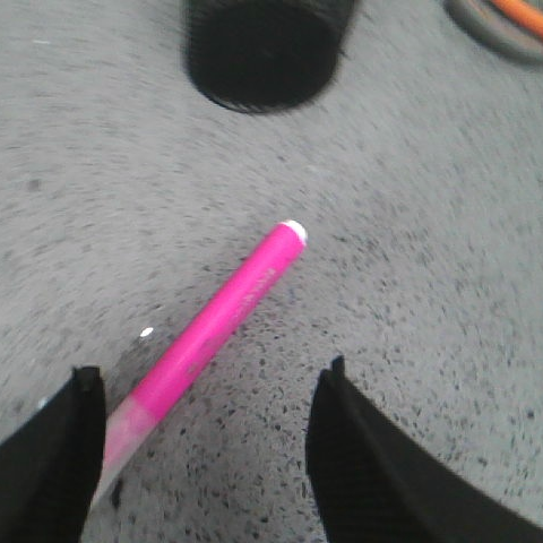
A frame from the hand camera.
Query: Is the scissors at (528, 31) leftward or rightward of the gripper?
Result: To reach the scissors at (528, 31), the hand has to go right.
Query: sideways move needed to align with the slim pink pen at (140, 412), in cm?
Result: The arm's lateral step to align the jaws with the slim pink pen at (140, 412) is 2.4cm left.
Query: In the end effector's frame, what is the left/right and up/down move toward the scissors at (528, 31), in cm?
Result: Aligning the claw with the scissors at (528, 31) in the gripper's frame takes 17.2cm right and 7.6cm up.
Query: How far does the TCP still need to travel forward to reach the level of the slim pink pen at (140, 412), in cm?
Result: For the fingertips to be even with the slim pink pen at (140, 412), the arm must advance 7.2cm.
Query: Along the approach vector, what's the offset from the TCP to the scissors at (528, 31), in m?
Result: The along-axis distance from the fingertips to the scissors at (528, 31) works out to 0.220m.
